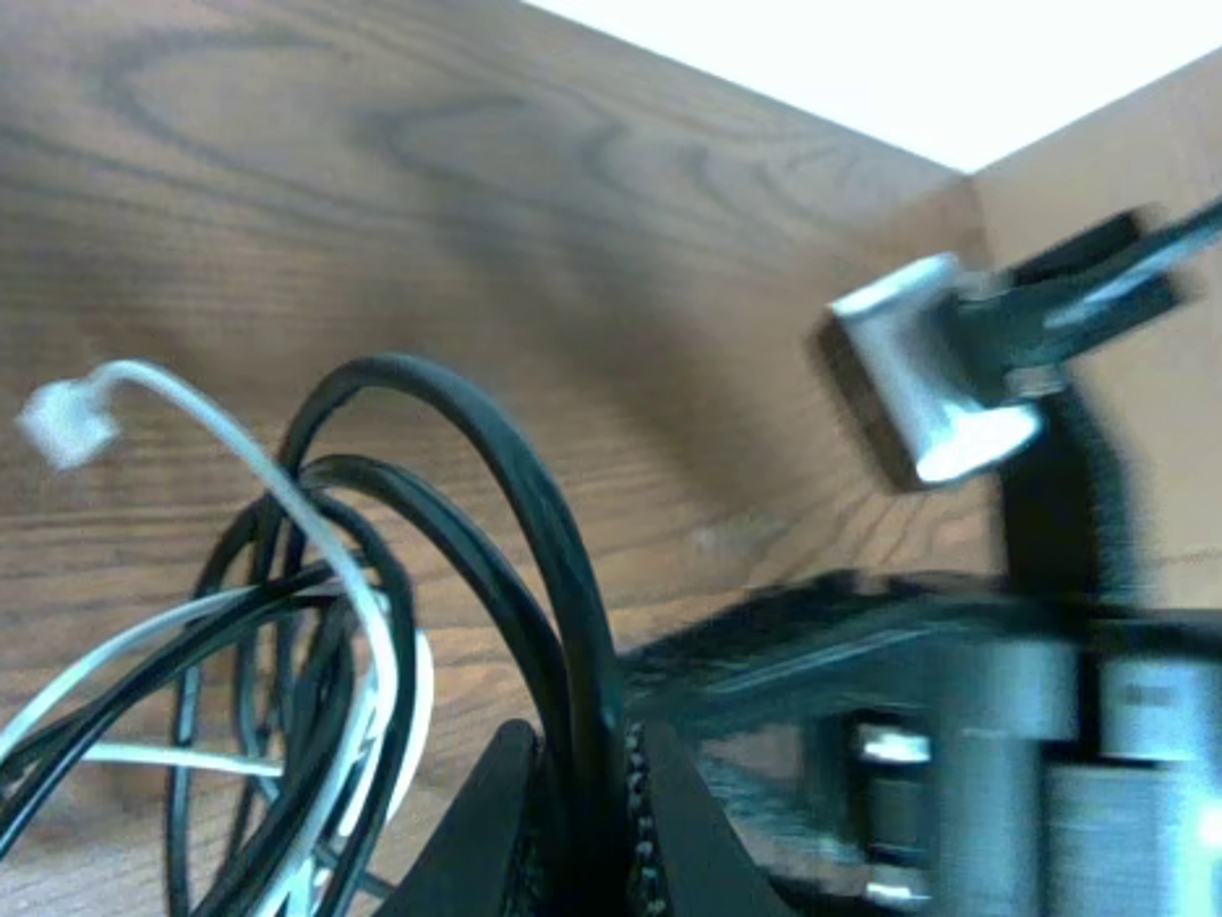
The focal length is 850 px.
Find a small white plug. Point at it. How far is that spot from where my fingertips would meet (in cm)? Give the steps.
Where the fingertips would meet: at (580, 771), depth ~ 9.5 cm
Small white plug: at (69, 427), depth ~ 26.6 cm
Ahead = object depth - fingertip depth = 26.6 - 9.5 = 17.1 cm
Right of the fingertips ~ -16.3 cm
Down from the fingertips ~ -4.8 cm
Distance = sqrt(ahead**2 + right**2 + down**2) = sqrt(17.1**2 + (-16.3)**2 + (-4.8)**2) = 24.1 cm
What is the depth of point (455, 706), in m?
0.336
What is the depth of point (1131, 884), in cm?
11.6
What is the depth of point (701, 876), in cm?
6.2
